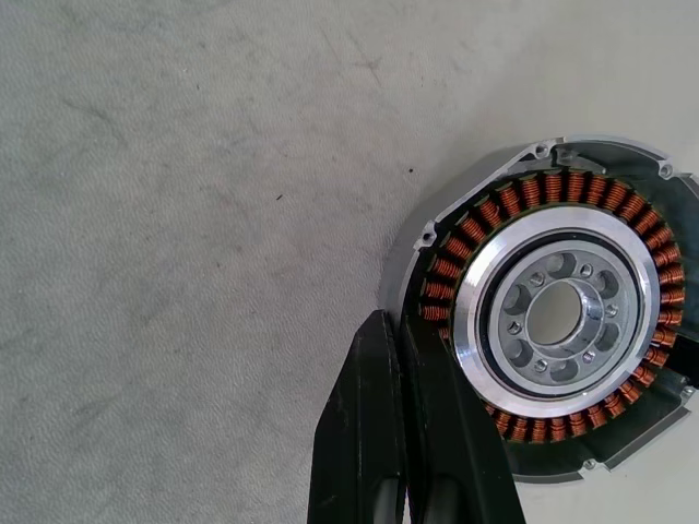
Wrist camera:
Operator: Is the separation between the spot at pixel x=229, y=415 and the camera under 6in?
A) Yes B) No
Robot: A)
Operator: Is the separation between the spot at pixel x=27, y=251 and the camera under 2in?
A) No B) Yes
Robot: A)
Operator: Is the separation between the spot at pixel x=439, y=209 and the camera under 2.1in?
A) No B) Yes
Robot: A)
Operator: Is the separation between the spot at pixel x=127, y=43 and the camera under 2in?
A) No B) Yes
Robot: A)
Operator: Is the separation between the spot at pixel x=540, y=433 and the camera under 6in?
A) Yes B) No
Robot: A)
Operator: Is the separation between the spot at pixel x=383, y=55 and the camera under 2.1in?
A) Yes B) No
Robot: B)
